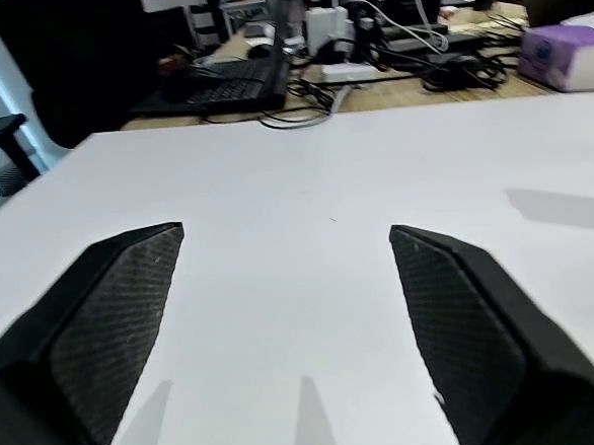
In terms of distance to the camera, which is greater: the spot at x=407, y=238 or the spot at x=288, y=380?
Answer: the spot at x=288, y=380
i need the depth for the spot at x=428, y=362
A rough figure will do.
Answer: 8 cm
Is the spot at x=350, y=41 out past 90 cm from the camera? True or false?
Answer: false
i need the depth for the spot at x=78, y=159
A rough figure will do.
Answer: 39 cm
